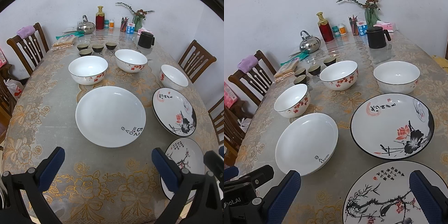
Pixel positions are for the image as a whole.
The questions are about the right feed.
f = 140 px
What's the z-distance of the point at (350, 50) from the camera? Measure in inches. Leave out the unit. 28.3
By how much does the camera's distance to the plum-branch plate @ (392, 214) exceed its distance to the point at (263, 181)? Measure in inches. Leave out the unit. 1.4
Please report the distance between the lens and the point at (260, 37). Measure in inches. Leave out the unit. 43.4
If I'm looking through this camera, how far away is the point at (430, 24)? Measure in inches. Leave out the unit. 34.3
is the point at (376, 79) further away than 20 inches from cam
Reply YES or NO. NO
